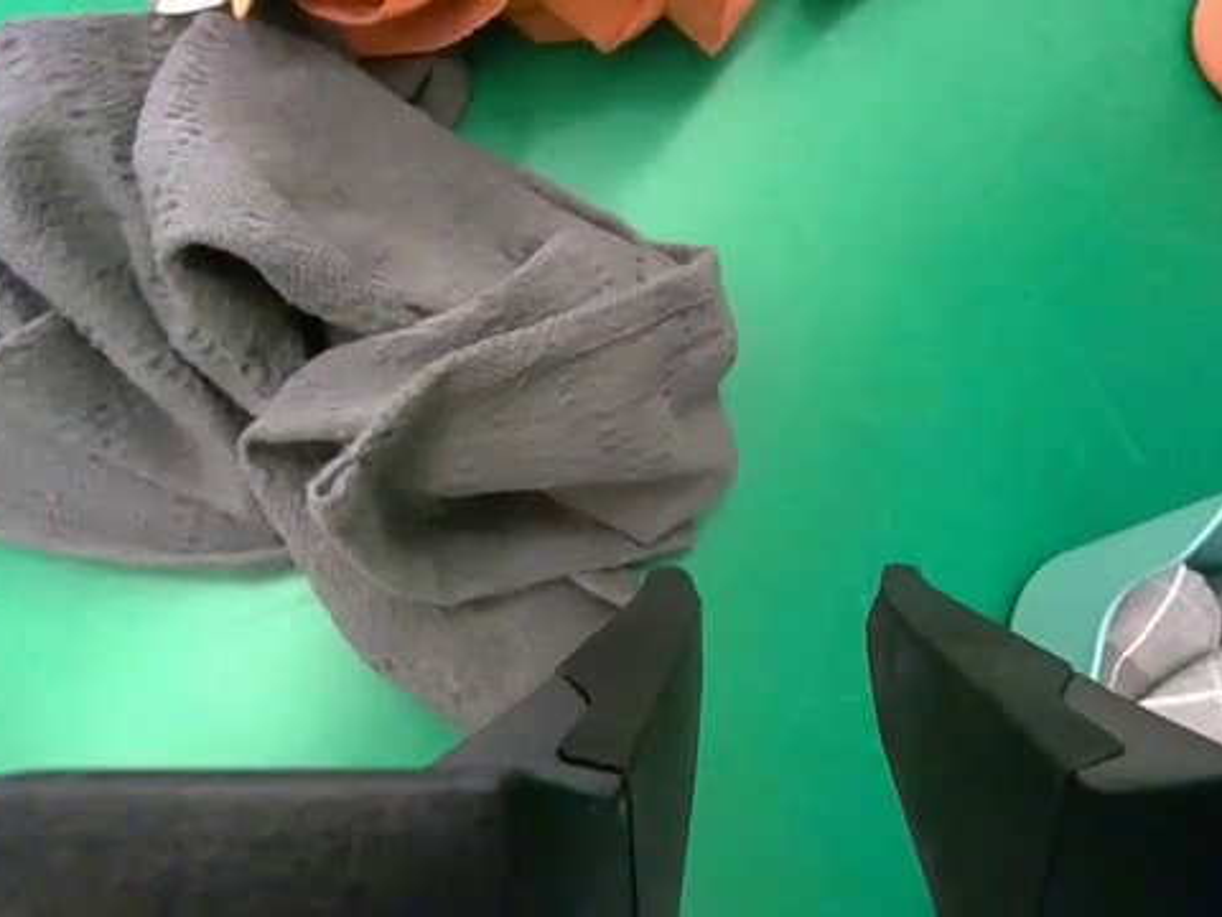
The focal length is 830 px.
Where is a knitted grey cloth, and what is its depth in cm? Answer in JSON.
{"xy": [294, 342], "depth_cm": 25.7}
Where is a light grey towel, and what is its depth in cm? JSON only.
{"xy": [1197, 661], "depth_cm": 31.0}
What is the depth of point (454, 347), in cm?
22.9
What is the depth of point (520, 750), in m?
0.060
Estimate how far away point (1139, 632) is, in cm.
30.0
